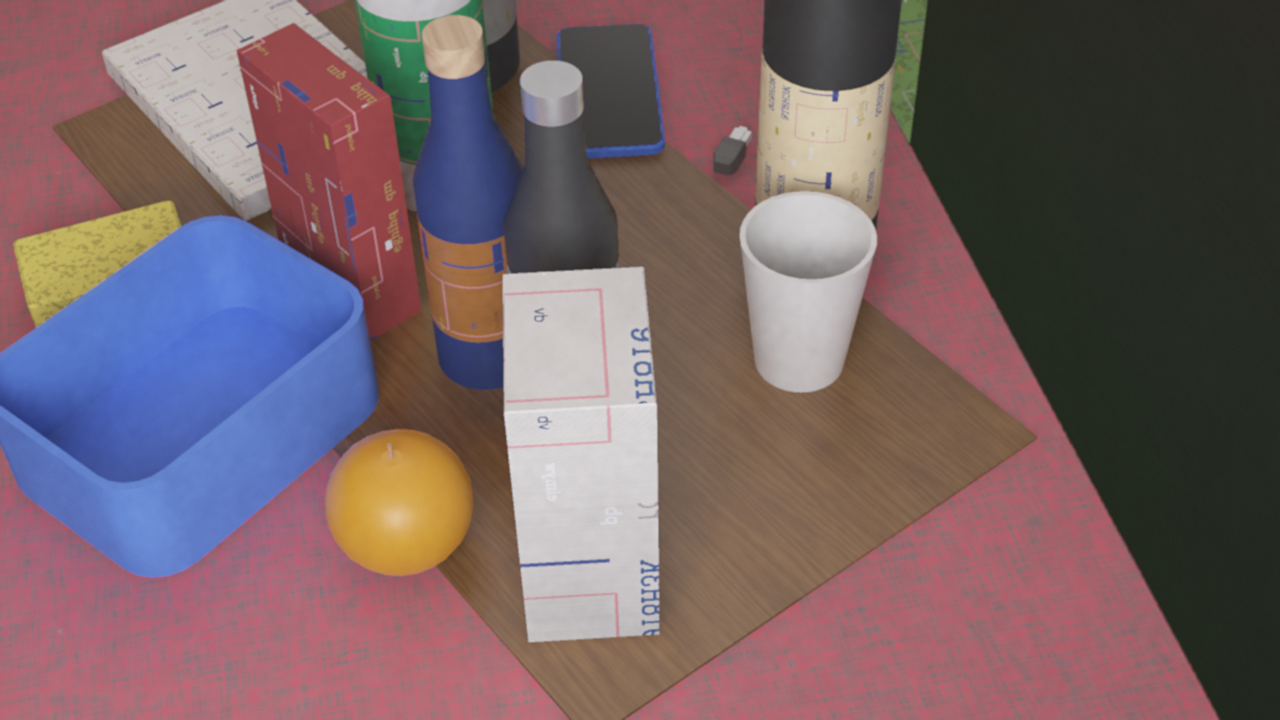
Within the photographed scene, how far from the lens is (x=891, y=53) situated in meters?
0.97

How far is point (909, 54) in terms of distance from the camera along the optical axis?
246.6cm

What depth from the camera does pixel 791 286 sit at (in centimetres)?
93.9

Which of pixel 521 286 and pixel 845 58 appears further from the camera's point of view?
pixel 845 58

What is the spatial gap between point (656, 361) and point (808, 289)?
13.0 centimetres

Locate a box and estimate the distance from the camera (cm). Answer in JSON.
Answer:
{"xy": [332, 169], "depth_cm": 95.5}

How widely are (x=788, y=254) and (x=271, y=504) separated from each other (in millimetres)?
326

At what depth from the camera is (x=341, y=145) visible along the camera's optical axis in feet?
3.08

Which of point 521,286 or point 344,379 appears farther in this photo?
point 344,379

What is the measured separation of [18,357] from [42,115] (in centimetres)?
31.8

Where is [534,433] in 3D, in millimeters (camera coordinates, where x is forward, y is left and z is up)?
(778, 47, -33)

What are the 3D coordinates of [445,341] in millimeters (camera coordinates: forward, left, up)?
(1000, 112, 11)

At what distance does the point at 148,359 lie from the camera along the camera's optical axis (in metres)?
1.03

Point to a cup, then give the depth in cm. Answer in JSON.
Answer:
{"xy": [804, 310], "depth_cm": 95.3}

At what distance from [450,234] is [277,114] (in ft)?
0.43

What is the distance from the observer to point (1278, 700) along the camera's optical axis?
1.19 m

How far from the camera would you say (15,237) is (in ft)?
3.67

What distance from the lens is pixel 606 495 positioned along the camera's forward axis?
31.98 inches

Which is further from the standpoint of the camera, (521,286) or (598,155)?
(598,155)
